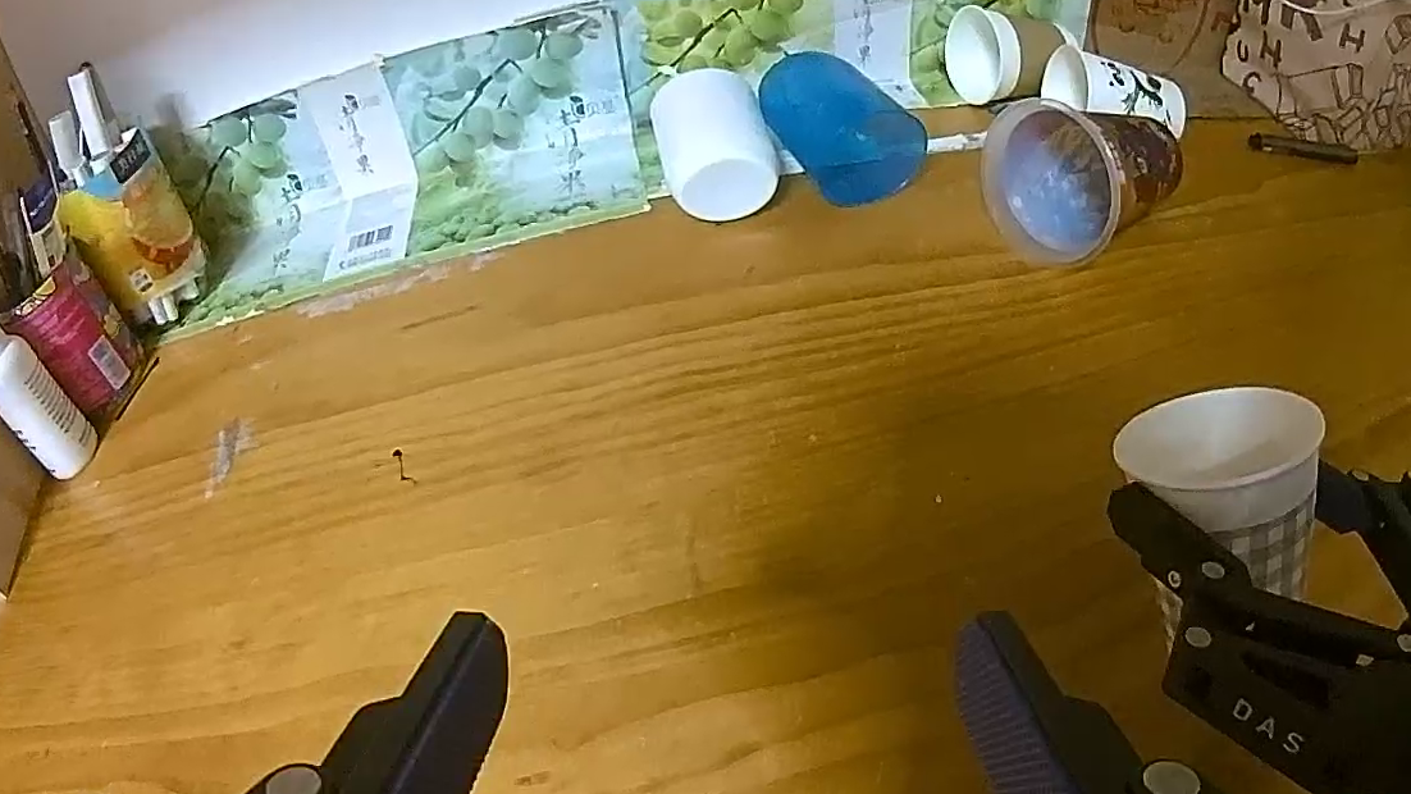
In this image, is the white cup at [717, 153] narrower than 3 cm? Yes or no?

No

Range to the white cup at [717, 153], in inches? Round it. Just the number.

16

